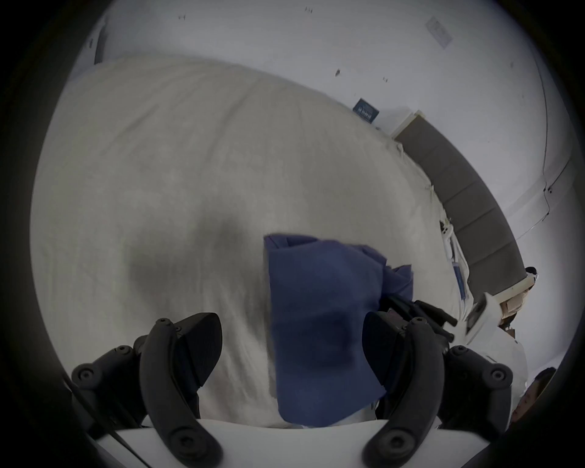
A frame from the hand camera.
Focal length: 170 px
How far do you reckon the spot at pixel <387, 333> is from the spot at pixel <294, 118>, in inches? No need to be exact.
17 in.

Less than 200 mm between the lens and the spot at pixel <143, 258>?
Yes.

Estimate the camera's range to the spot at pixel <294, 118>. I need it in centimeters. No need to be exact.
35 cm.

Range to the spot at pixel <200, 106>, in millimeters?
224 mm.

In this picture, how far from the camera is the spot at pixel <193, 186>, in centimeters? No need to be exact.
16 cm.

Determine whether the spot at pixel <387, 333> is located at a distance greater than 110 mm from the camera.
No.

